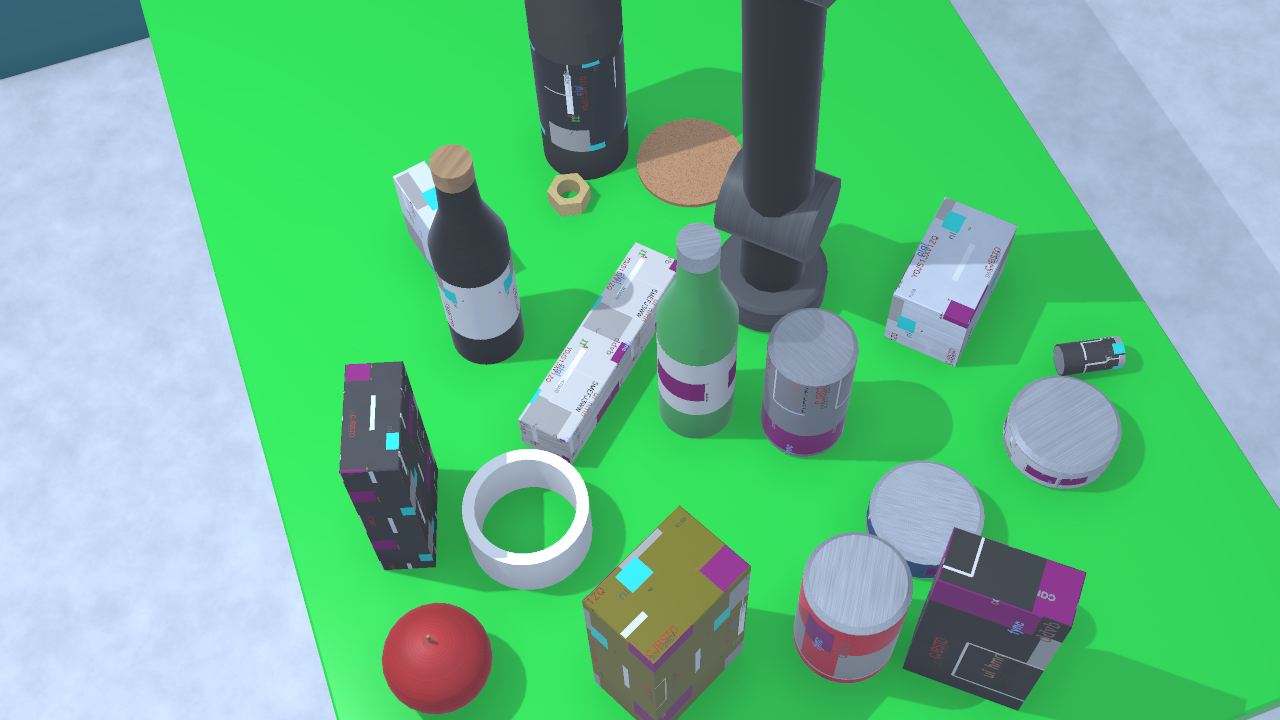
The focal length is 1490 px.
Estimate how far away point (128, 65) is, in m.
2.414
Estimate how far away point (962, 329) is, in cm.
115.8
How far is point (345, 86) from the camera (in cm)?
137.1
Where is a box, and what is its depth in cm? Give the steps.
Pixel: (598, 356)
Endpoints: (540, 449), (663, 254)
Size in the image = √((663 − 540)² + (449 − 254)²) = 231 px
Actual size ≈ 19.2 cm
Depth = focal length × actual size ÷ size in the image = 1490 × 19.2 ÷ 231 = 123.8 cm
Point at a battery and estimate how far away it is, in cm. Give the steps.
Pixel: (1089, 355)
Endpoints: (1054, 360), (1124, 351)
Size in the image = √((1124 − 1054)² + (360 − 351)²) = 71 px
Actual size ≈ 5.6 cm
Depth = focal length × actual size ÷ size in the image = 1490 × 5.6 ÷ 71 = 117.5 cm
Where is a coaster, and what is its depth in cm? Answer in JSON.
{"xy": [686, 161], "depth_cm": 131.3}
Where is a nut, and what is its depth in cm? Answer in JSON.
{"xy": [566, 186], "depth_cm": 129.9}
